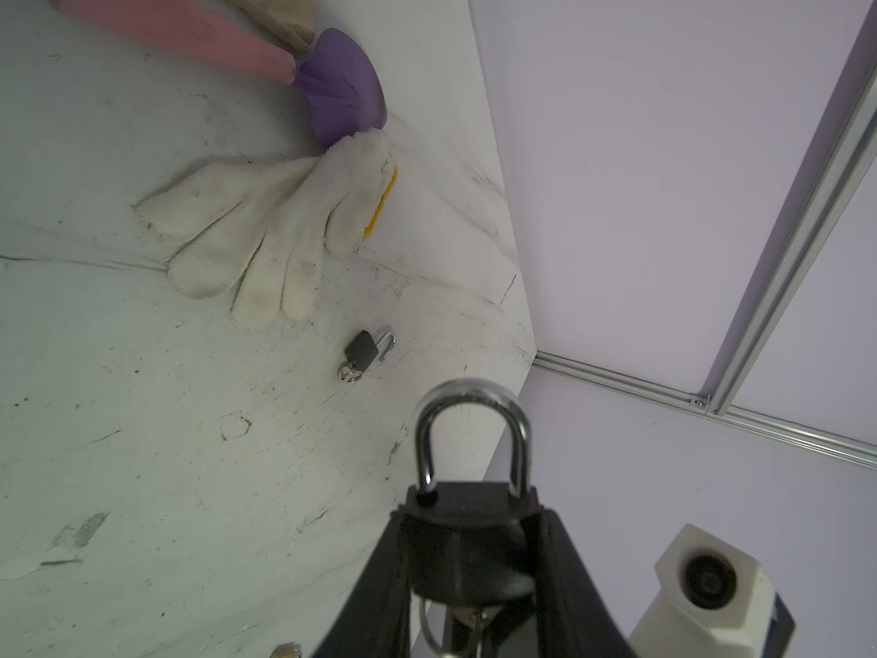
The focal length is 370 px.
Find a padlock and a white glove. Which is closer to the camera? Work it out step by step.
Padlock: at (461, 526), depth ≈ 8.2 cm
White glove: at (252, 213), depth ≈ 24.1 cm
Depths: 8.2 < 24.1
Answer: padlock
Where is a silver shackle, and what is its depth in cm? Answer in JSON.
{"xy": [461, 391], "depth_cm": 8.9}
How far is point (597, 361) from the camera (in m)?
0.85
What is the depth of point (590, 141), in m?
0.48
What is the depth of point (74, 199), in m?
0.18
